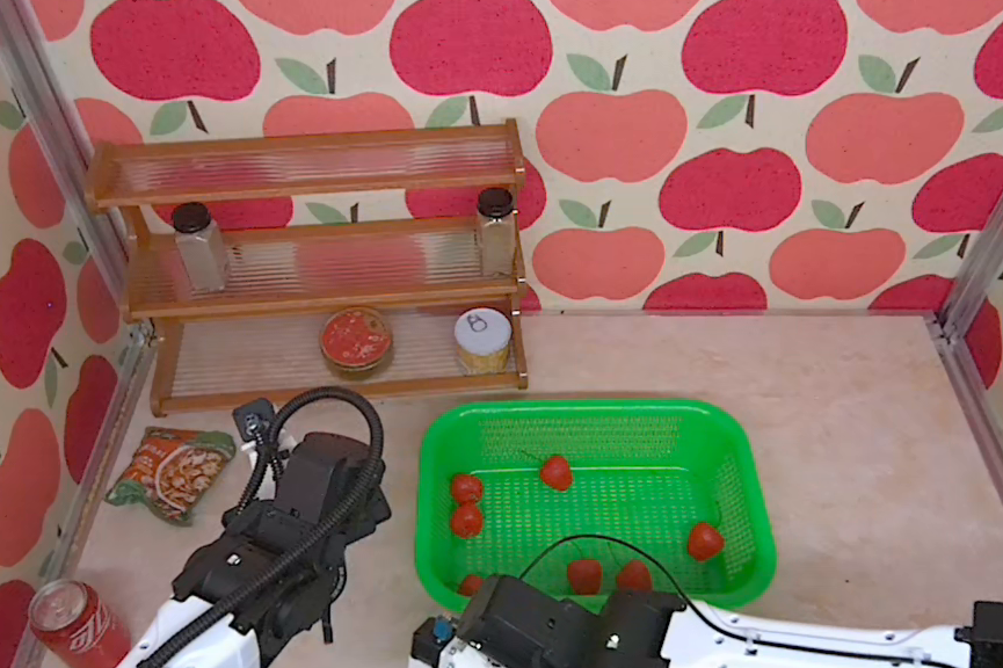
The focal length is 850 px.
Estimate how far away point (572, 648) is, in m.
0.613
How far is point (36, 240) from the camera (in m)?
0.998
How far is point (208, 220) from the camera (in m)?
0.992
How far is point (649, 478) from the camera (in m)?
1.058
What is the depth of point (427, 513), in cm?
92.9
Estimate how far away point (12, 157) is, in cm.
94.8
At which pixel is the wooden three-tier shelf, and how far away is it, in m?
(322, 263), 1.184 m
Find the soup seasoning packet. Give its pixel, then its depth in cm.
(173, 471), 104.2 cm
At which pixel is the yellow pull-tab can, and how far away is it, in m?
(484, 336), 1.125 m
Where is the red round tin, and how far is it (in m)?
(354, 343), 1.140 m
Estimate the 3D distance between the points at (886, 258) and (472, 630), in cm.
88.6
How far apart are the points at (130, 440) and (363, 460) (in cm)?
61.2
